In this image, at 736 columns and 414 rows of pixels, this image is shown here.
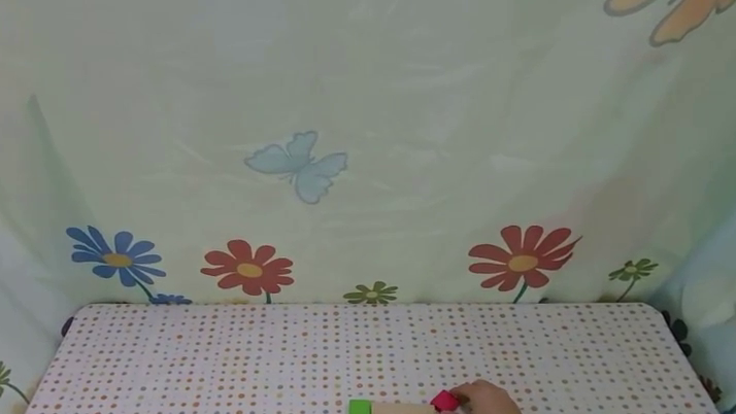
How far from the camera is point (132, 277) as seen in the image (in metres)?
0.780

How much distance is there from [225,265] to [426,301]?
35.3 centimetres

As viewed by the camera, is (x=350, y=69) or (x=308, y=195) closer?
(x=350, y=69)

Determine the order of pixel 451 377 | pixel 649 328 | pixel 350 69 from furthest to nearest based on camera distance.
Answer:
1. pixel 649 328
2. pixel 451 377
3. pixel 350 69

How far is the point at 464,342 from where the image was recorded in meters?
0.786

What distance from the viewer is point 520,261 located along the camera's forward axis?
29.69 inches

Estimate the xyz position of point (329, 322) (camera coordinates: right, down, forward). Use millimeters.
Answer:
(-66, 220, 819)

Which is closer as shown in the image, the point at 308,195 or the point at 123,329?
the point at 308,195

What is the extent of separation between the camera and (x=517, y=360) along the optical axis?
29.83 inches

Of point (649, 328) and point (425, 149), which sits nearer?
point (425, 149)

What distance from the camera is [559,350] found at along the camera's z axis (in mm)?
776

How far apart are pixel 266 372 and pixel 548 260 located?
18.74 inches

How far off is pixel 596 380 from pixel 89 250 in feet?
2.675

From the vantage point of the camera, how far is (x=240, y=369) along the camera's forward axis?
738 millimetres

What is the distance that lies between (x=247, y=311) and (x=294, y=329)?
0.097 m

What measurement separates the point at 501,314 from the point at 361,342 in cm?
24.6

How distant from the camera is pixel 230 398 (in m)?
0.695

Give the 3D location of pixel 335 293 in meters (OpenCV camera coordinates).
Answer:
(-0.056, 0.166, 0.828)

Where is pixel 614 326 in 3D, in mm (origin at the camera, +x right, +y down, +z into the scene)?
(400, 218, 819)

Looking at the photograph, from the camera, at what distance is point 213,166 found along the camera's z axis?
617 mm

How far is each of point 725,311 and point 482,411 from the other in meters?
0.442

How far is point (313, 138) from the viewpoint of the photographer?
1.954ft

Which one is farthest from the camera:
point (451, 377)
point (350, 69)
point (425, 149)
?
point (451, 377)
